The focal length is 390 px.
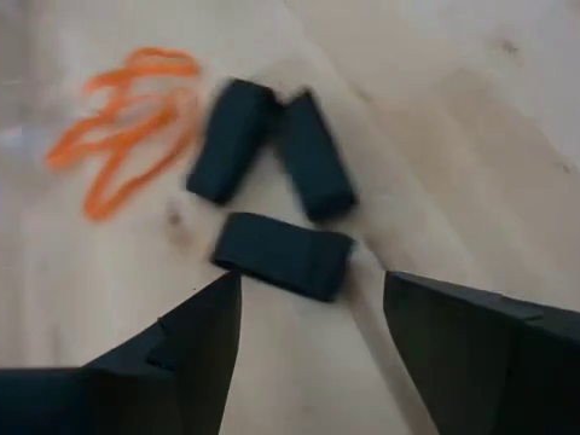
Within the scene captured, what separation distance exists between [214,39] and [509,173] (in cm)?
16.2

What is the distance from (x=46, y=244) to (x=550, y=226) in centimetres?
21.3

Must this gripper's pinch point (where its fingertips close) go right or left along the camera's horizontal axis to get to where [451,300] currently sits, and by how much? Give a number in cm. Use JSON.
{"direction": "right", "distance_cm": 2.7}

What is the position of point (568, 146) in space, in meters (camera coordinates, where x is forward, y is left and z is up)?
(0.133, -0.093, 0.024)

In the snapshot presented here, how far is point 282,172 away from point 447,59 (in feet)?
0.267

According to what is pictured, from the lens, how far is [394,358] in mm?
123

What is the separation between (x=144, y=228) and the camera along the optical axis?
17.4cm

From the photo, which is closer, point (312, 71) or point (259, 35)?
point (312, 71)

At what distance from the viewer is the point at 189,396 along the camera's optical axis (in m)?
0.065

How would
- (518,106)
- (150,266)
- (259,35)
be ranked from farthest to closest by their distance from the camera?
1. (259,35)
2. (150,266)
3. (518,106)

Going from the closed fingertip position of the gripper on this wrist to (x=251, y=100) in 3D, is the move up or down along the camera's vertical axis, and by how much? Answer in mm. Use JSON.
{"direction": "up", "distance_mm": 67}

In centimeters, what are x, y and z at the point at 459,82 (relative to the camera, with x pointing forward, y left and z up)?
(15.6, -6.6, 5.3)

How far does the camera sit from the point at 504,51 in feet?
0.511

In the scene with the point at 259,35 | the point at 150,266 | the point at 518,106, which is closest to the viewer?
the point at 518,106

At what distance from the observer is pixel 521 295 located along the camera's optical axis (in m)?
0.120

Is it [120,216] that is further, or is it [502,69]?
[120,216]

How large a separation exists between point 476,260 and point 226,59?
154 millimetres

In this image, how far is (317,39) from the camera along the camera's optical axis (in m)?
0.189

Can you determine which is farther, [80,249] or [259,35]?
[259,35]

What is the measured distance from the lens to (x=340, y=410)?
0.398 ft

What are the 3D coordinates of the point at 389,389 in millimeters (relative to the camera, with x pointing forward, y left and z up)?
(120, -30, -52)

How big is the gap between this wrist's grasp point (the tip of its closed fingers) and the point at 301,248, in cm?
3.0

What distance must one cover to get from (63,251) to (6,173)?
8.1cm

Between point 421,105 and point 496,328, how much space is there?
0.110 m

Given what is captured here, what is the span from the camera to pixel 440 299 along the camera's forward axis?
3.33 inches

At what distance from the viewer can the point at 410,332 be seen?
0.287 ft

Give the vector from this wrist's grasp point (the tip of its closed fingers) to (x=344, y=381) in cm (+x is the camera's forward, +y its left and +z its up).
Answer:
(1.5, -1.1, -3.3)
